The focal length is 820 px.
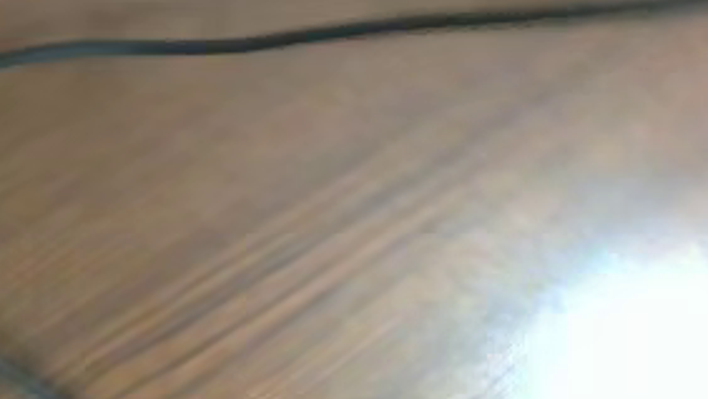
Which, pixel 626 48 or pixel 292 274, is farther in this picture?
pixel 626 48

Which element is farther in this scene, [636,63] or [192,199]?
[636,63]

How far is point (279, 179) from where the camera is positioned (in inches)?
12.88

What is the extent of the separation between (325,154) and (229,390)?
0.334 ft

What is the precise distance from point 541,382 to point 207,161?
164 millimetres

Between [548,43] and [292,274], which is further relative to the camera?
[548,43]

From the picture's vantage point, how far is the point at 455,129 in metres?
0.357

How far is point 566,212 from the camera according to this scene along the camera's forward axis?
36.7 centimetres

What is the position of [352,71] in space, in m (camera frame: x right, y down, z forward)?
(-0.002, -0.054, 0.346)

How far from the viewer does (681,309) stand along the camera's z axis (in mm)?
377

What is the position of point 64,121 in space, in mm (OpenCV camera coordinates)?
(-112, -30, 303)

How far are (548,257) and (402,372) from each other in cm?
8.3

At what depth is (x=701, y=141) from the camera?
0.397m

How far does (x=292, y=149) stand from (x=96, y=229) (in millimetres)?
85

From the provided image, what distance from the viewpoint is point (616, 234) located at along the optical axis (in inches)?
14.68

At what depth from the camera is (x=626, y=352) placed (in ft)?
1.193

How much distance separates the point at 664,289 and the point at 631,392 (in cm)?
4.8

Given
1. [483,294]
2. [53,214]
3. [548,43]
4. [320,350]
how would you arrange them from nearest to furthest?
[53,214] < [320,350] < [483,294] < [548,43]

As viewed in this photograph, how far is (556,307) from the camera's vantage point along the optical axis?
35.7cm

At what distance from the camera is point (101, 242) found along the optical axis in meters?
0.299

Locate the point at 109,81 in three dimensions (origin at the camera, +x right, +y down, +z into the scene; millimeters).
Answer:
(-97, -46, 312)

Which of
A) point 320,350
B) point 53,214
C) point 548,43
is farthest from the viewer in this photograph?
point 548,43

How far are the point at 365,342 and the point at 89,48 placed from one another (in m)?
0.159
